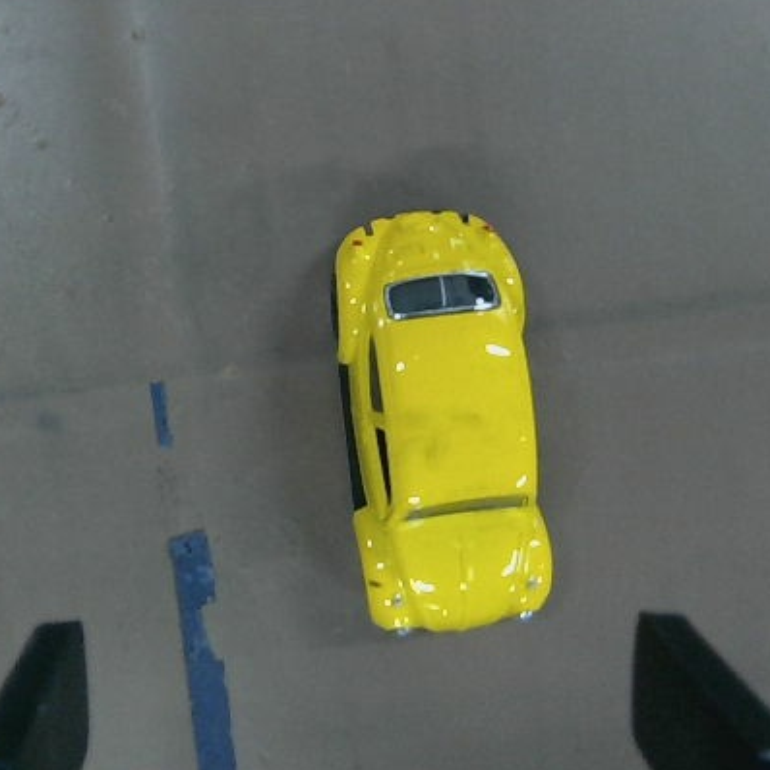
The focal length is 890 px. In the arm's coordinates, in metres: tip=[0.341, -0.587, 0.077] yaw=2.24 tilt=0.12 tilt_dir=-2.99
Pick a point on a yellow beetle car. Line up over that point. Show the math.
Yellow beetle car: at (442, 422)
Where the gripper would land: (317, 534)
Gap right in the picture ≈ 0.025 m
Gap up in the picture ≈ 0.035 m
Picture right, in the arm's axes = (cos(yaw), sin(yaw)) = (cos(2.24), sin(2.24)) = (-0.620, 0.784)
Picture up, in the arm's axes = (-sin(yaw), cos(yaw)) = (-0.784, -0.620)
Move = gap right * picture right + gap up * picture up = 0.025 * (-0.620, 0.784) + 0.035 * (-0.784, -0.620) = (-0.043, -0.002) m
New position = tip + move = (0.341, -0.587) + (-0.043, -0.002) = (0.298, -0.589) m
Length of the move = sqrt((-0.043)^2 + (-0.002)^2) = 0.043 m
Lined up to begin with (within 0.02 m)? 0.043 >= 0.02, so no
